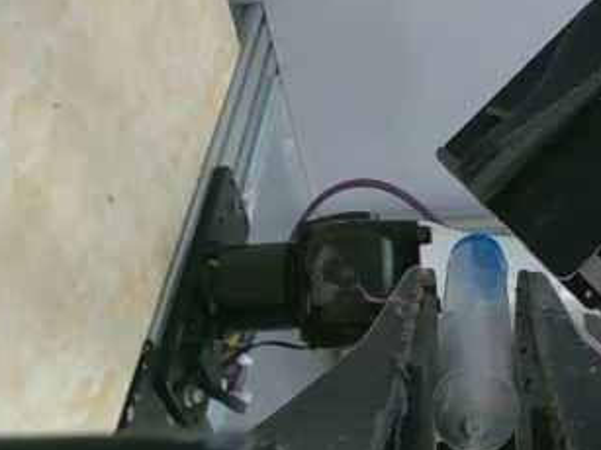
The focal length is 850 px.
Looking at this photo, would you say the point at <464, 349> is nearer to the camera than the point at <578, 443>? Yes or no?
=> No
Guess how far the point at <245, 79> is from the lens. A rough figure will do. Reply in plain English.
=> The point at <245, 79> sits 760 mm from the camera.
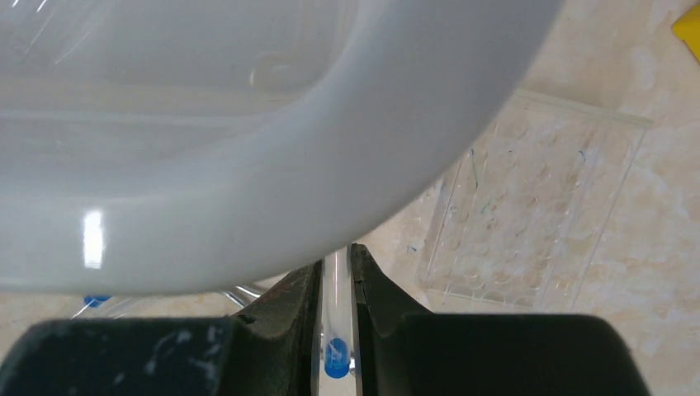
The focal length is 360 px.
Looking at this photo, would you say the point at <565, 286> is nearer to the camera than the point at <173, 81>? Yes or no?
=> No
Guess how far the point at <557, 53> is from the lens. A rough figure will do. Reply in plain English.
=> The point at <557, 53> sits 199 mm from the camera.
